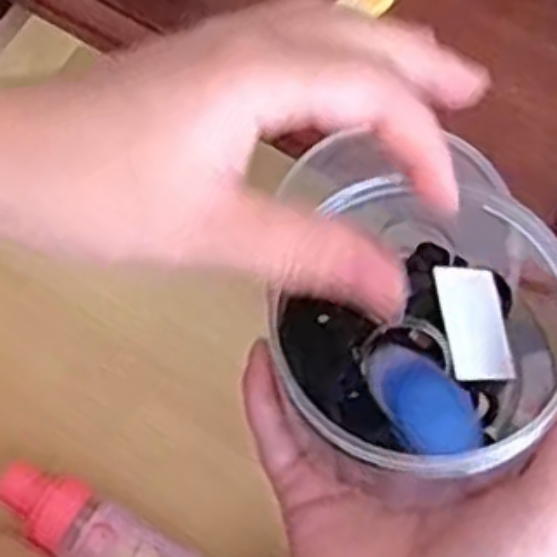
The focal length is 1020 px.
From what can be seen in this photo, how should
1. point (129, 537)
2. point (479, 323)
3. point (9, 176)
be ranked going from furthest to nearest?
point (129, 537) → point (479, 323) → point (9, 176)

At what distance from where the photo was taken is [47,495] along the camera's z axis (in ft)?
1.59

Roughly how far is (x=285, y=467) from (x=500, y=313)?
0.09m

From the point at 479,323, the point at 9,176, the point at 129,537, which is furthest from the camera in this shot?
the point at 129,537

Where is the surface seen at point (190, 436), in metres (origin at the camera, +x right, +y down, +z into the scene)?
(-0.046, 0.081, 0.526)

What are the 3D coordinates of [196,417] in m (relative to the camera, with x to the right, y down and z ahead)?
(-0.043, 0.072, 0.528)

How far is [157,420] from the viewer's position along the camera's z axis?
1.726ft

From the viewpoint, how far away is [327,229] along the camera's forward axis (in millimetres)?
264

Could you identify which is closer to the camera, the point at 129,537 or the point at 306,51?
the point at 306,51

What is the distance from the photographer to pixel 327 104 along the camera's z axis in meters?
0.27

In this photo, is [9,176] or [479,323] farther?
[479,323]

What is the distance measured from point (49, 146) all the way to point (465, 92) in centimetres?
13.8

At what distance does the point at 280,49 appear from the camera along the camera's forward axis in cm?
26.5

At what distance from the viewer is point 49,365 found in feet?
1.71

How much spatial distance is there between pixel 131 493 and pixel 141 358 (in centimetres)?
6.9

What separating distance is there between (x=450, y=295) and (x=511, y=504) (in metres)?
0.07

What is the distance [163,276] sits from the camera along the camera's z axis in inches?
20.63

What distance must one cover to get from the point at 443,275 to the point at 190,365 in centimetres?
20.7

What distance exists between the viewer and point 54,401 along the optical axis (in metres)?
0.52

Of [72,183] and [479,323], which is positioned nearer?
[72,183]

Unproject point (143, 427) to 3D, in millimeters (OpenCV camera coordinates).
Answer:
(-70, 77, 525)

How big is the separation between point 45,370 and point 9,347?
22mm

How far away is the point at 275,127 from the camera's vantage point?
0.27 meters
